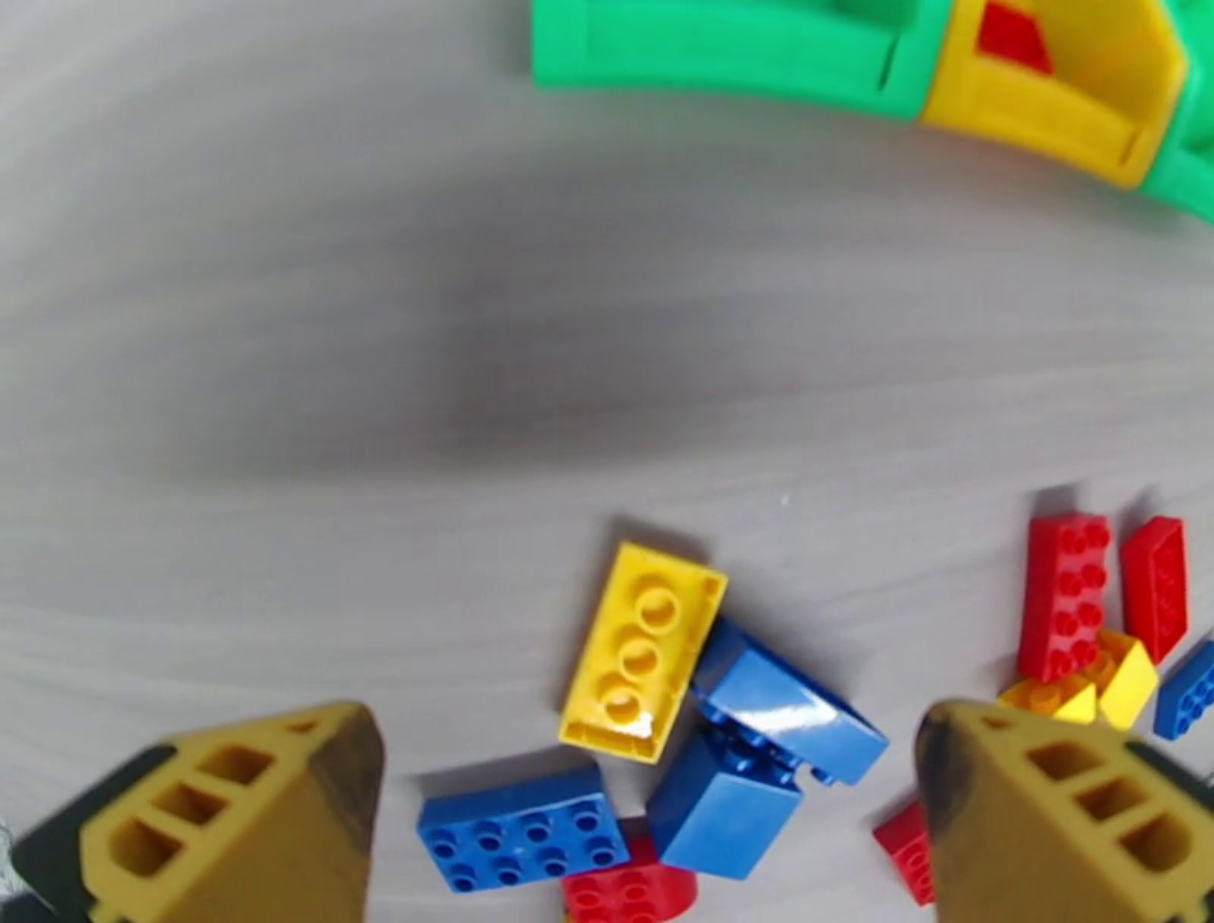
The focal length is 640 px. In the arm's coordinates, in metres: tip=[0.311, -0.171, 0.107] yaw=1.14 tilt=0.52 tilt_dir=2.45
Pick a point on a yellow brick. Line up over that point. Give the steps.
Yellow brick: pixel (642, 652)
Where the gripper would land: (597, 613)
Offset right in the picture ~ 0.013 m
Offset up in the picture ~ -0.012 m
Picture right, in the arm's axes = (cos(yaw), sin(yaw)) = (cos(1.14), sin(1.14)) = (0.418, 0.909)
Picture up, in the arm's axes = (-sin(yaw), cos(yaw)) = (-0.909, 0.418)
Move = offset right * picture right + offset up * picture up = 0.013 * (0.418, 0.909) + (-0.012) * (-0.909, 0.418) = (0.016, 0.007) m
Target = tip + move = (0.311, -0.171) + (0.016, 0.007) = (0.327, -0.164) m
Length of the move = sqrt(0.016**2 + 0.007**2) = 0.017 m
Lined up before moving (within 0.02 m)? 0.017 < 0.02, so yes
